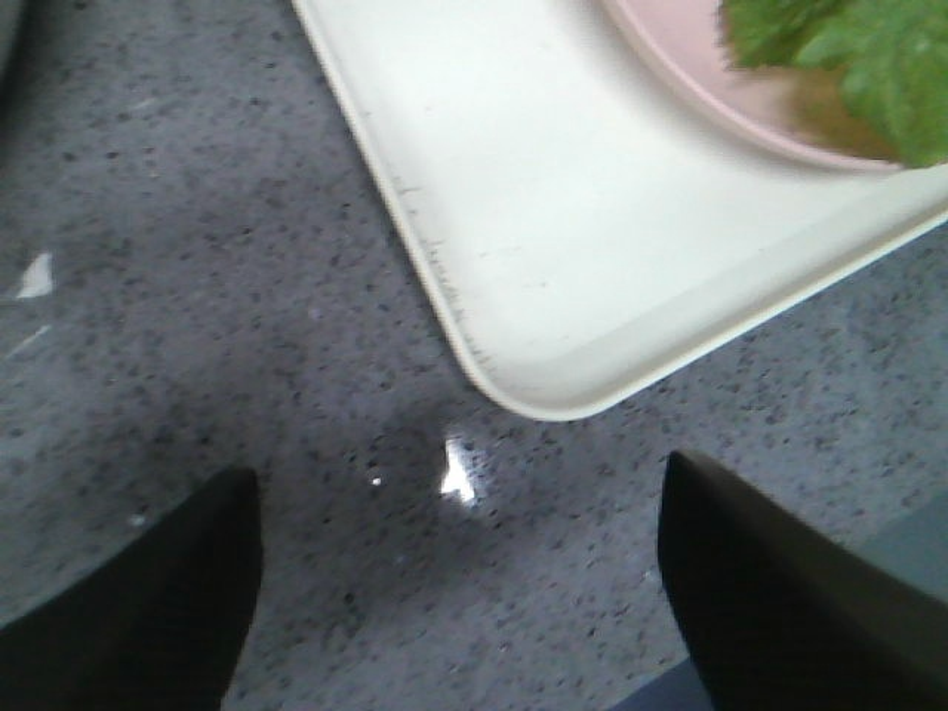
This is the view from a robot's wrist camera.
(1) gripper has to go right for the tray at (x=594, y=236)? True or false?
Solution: true
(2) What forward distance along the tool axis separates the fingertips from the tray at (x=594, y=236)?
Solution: 11.8cm
